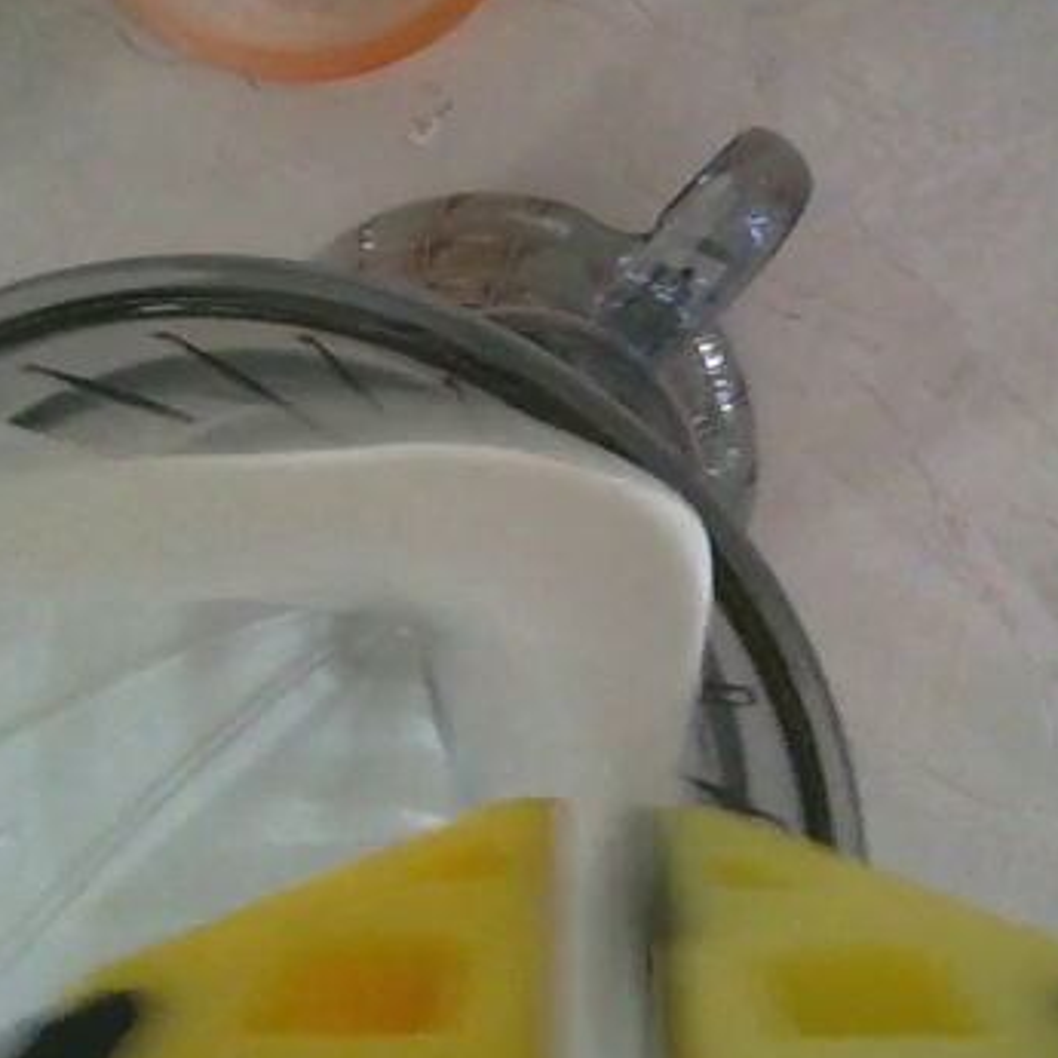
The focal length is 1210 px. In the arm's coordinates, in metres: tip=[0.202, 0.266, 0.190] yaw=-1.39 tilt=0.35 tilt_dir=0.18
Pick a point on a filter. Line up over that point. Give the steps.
Filter: pixel (391, 544)
Where the gripper would land: (602, 481)
Offset right in the picture ≈ -0.016 m
Offset up in the picture ≈ 0.024 m (measured parallel to the ground, though from here the point appears below the landing spot)
Picture right, in the arm's axes = (cos(yaw), sin(yaw)) = (cos(-1.39), sin(-1.39)) = (0.180, -0.984)
Picture up, in the arm's axes = (-sin(yaw), cos(yaw)) = (0.984, 0.180)
Move = offset right × picture right + offset up × picture up = -0.016 × (0.180, -0.984) + 0.024 × (0.984, 0.180) = (0.021, 0.020) m
Goal = tip + move = (0.202, 0.266) + (0.021, 0.020) = (0.223, 0.286) m
Length of the move = √(0.021² + 0.020²) = 0.029 m
Lined up before the move (within 0.02 m)? 0.029 ≥ 0.02, so no
